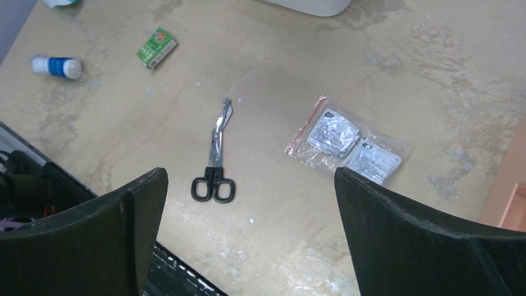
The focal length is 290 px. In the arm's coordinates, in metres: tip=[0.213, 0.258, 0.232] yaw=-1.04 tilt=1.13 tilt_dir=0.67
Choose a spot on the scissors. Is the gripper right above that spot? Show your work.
Scissors: pixel (214, 179)
Going straight down, the gripper lands at: (301, 191)
Offset right in the image ~ -0.117 m
Offset up in the image ~ 0.018 m
Image right, in the arm's axes = (cos(yaw), sin(yaw)) = (cos(-1.04), sin(-1.04)) = (0.506, -0.862)
Image up, in the arm's axes = (-sin(yaw), cos(yaw)) = (0.862, 0.506)
Move = offset right * image right + offset up * image up = -0.117 * (0.506, -0.862) + 0.018 * (0.862, 0.506) = (-0.044, 0.110) m
Target = tip + move = (0.213, 0.258) + (-0.044, 0.110) = (0.169, 0.368) m
Distance to move = sqrt((-0.044)**2 + 0.110**2) = 0.118 m
Lined up (within 0.02 m)? 0.118 >= 0.02, so no
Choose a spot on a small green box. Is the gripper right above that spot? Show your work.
Small green box: pixel (160, 44)
Going straight down, the gripper lands at: (301, 191)
Offset right in the image ~ -0.200 m
Offset up in the image ~ 0.223 m
Image right, in the arm's axes = (cos(yaw), sin(yaw)) = (cos(-1.04), sin(-1.04)) = (0.506, -0.862)
Image up, in the arm's axes = (-sin(yaw), cos(yaw)) = (0.862, 0.506)
Move = offset right * image right + offset up * image up = -0.200 * (0.506, -0.862) + 0.223 * (0.862, 0.506) = (0.091, 0.285) m
Target = tip + move = (0.213, 0.258) + (0.091, 0.285) = (0.304, 0.543) m
Distance to move = sqrt(0.091**2 + 0.285**2) = 0.299 m
Lined up (within 0.02 m)? 0.299 >= 0.02, so no
